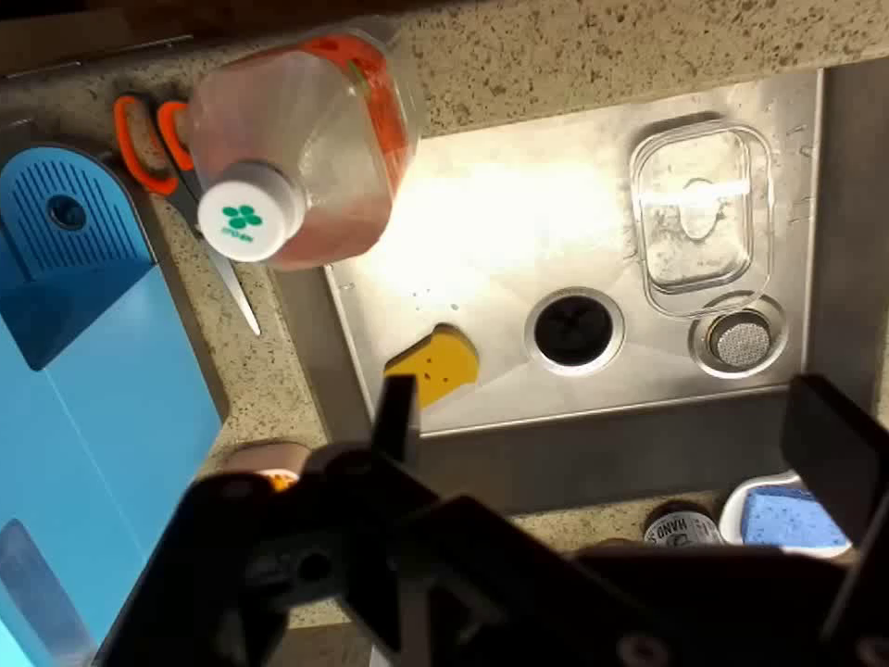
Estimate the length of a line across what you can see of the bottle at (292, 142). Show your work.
Real span ≈ 8.7 cm
Edge pixels: (259, 52), (336, 260)
Span in pixels = √((336 − 259)² + (260 − 52)²) = 222 px
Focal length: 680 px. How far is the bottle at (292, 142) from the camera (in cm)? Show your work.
Distance from the camera = focal length × real span ÷ span in pixels = 680 × 8.7 ÷ 222 = 26.6 cm
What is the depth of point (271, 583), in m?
0.112
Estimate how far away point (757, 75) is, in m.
0.497
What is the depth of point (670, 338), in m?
0.771
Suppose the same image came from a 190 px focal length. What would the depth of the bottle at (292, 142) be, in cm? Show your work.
Distance from the camera = focal length × real span ÷ span in pixels = 190 × 8.7 ÷ 222 = 7.4 cm
